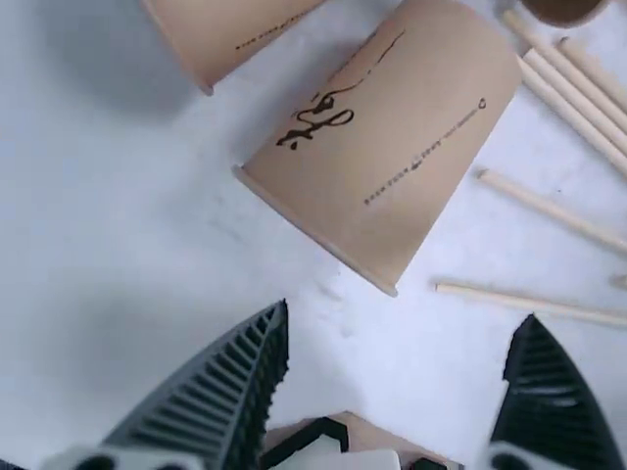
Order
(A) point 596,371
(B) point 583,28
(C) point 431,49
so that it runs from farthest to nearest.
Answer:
(A) point 596,371 > (B) point 583,28 > (C) point 431,49

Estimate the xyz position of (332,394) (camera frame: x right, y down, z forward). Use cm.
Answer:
(0.9, 7.6, 21.3)

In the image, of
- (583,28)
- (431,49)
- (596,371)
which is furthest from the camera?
(596,371)

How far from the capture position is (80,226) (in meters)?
0.20

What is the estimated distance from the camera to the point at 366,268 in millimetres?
135

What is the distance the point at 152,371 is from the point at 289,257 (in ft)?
0.28

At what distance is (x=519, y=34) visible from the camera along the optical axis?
185 mm

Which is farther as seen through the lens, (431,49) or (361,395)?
(361,395)

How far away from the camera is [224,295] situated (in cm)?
20.5

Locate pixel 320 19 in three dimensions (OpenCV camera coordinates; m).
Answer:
(0.003, -0.091, 0.186)

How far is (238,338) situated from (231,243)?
9.4 cm

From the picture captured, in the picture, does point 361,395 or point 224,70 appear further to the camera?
point 361,395

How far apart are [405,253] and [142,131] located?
12.7 cm

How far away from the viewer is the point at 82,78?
191 mm

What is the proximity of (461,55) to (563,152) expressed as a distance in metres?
0.09

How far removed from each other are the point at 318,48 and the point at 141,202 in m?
0.10

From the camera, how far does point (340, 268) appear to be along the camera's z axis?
0.20 m

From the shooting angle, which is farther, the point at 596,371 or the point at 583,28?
the point at 596,371

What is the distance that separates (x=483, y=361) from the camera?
208mm

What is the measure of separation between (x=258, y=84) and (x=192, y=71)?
0.170 ft

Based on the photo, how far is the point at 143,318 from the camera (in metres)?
0.21

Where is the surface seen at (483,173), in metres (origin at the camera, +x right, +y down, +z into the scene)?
(0.073, -0.027, 0.192)

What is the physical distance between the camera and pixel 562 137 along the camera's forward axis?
0.19m
